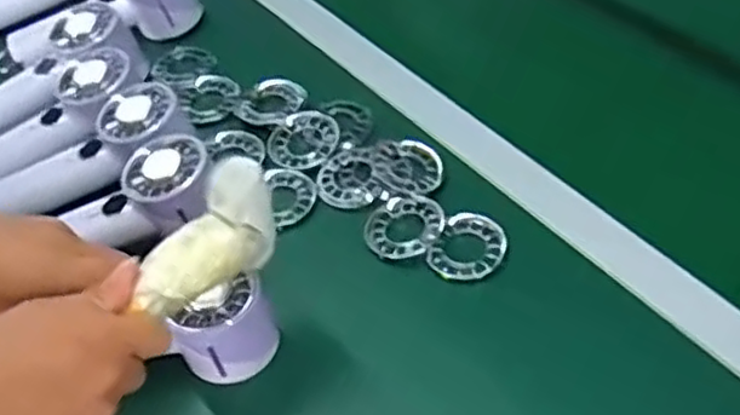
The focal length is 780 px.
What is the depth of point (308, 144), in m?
0.637
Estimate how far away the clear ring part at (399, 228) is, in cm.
57.8
